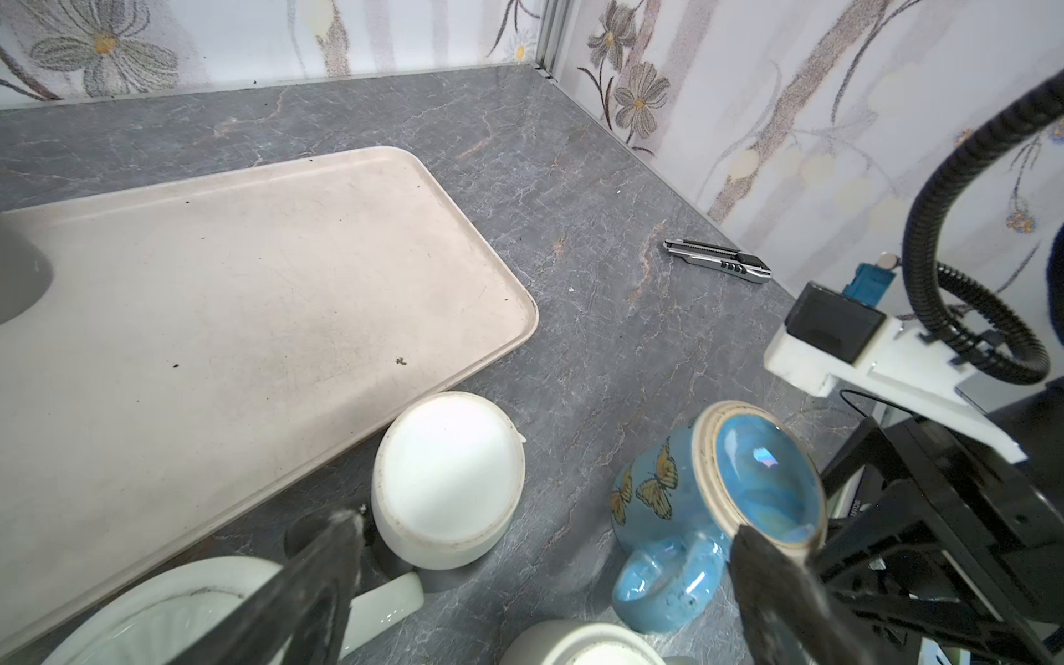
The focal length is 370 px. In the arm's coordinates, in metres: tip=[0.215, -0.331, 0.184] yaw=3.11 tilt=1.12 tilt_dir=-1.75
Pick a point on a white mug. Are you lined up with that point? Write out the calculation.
White mug: pixel (563, 640)
Spot straight below the gripper: (459, 588)
Gap right in the image: about 0.041 m
Gap up in the image: about -0.023 m
Image right, in the arm's axes = (cos(yaw), sin(yaw)) = (cos(3.11), sin(3.11)) = (-1.000, 0.032)
Image up, in the arm's axes = (-sin(yaw), cos(yaw)) = (-0.032, -1.000)
Move = gap right * image right + gap up * image up = 0.041 * (-1.000, 0.032) + (-0.023) * (-0.032, -1.000) = (-0.040, 0.024) m
Target = tip + move = (0.215, -0.331) + (-0.040, 0.024) = (0.175, -0.307) m
Distance to move = sqrt((-0.040)^2 + 0.024^2) = 0.047 m
Lined up (within 0.02 m)? 0.047 >= 0.02, so no
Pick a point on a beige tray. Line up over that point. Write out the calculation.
Beige tray: pixel (264, 303)
Spot straight below the gripper: (459, 588)
Gap right in the image: about -0.173 m
Gap up in the image: about 0.173 m
Image right, in the arm's axes = (cos(yaw), sin(yaw)) = (cos(3.11), sin(3.11)) = (-1.000, 0.032)
Image up, in the arm's axes = (-sin(yaw), cos(yaw)) = (-0.032, -1.000)
Move = gap right * image right + gap up * image up = -0.173 * (-1.000, 0.032) + 0.173 * (-0.032, -1.000) = (0.167, -0.179) m
Target = tip + move = (0.215, -0.331) + (0.167, -0.179) = (0.382, -0.510) m
Distance to move = sqrt(0.167^2 + (-0.179)^2) = 0.245 m
Lined up already (within 0.02 m)? 0.245 >= 0.02, so no
